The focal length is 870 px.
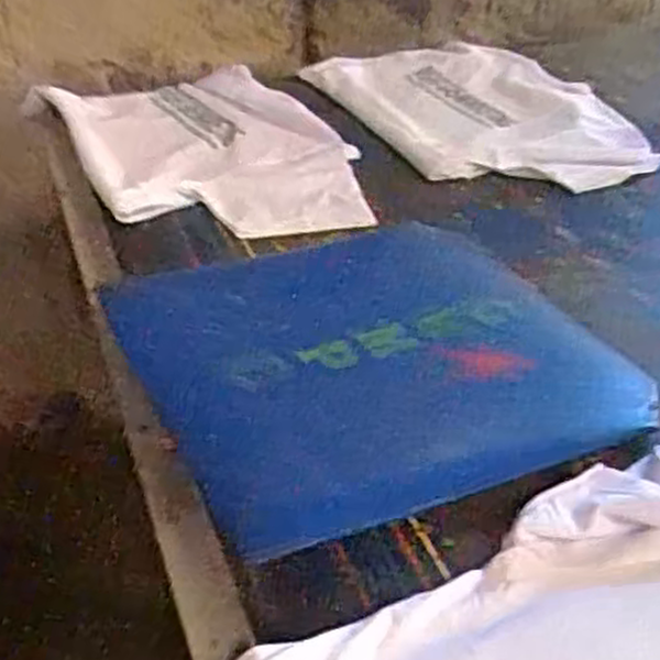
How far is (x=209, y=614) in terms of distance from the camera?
61.1 cm

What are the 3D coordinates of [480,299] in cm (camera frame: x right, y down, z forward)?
(15.0, -3.0, 87.4)

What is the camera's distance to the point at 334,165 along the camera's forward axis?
1.154 metres

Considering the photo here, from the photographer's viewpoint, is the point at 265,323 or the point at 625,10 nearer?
the point at 265,323

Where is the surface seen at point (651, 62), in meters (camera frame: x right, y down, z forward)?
(0.535, -0.445, 1.472)

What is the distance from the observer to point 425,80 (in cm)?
139.2

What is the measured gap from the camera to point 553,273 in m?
0.938

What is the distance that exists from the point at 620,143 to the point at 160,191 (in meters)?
0.597

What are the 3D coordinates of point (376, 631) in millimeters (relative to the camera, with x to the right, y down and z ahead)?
(31, 199, 570)

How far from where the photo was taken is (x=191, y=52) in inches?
70.80

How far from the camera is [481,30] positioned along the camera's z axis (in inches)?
80.97

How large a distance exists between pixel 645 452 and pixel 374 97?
772 mm

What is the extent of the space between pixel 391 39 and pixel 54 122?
2.497 feet

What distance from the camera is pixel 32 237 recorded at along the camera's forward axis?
69.33 inches

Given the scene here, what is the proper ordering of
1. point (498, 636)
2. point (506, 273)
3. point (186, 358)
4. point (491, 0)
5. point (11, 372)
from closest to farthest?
1. point (498, 636)
2. point (186, 358)
3. point (506, 273)
4. point (11, 372)
5. point (491, 0)

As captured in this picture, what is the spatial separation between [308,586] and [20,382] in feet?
3.898

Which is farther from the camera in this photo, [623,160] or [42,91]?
[42,91]

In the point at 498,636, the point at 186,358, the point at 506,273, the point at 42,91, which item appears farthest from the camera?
the point at 42,91

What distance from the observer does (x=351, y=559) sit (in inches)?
24.57

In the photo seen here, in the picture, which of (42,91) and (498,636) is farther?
(42,91)

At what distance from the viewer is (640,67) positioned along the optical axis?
145.8 cm

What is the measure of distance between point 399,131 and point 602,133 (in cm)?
27.6

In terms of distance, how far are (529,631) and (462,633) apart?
0.145 feet
